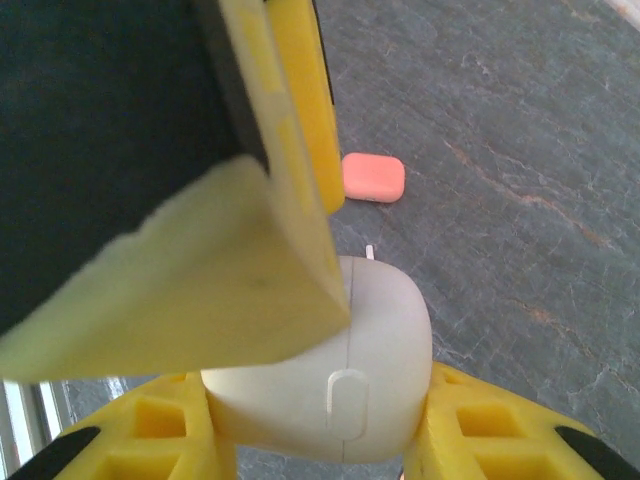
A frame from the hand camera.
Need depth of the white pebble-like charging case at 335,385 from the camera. Its depth is about 0.066 meters.
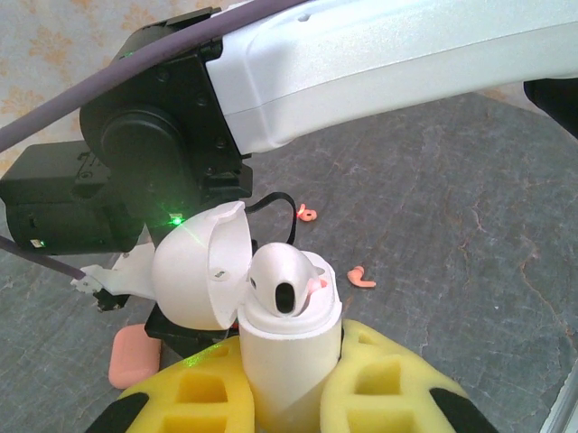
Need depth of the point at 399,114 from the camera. Its depth is about 0.648 meters.
